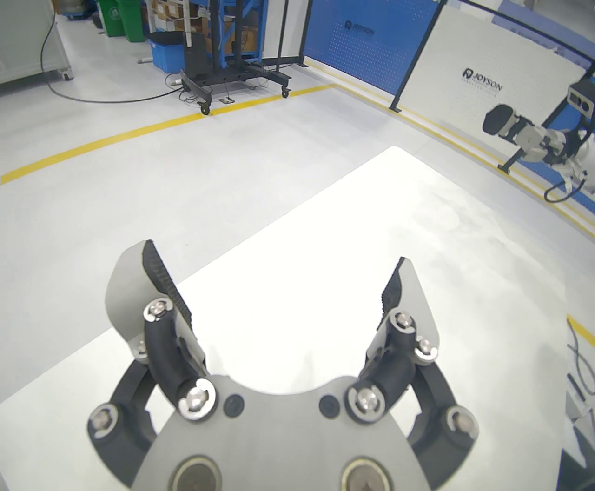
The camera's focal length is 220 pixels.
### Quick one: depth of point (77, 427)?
19.1 cm.

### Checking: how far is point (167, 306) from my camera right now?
8.7 cm.

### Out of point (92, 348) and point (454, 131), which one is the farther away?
Point (454, 131).

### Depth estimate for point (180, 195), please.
123.6 cm.

